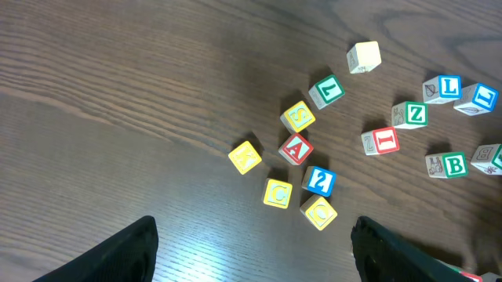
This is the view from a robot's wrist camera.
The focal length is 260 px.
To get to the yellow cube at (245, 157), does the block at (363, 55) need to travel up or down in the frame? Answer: down
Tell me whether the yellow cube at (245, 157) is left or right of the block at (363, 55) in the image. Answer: left
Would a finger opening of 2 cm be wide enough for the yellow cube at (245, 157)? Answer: nope
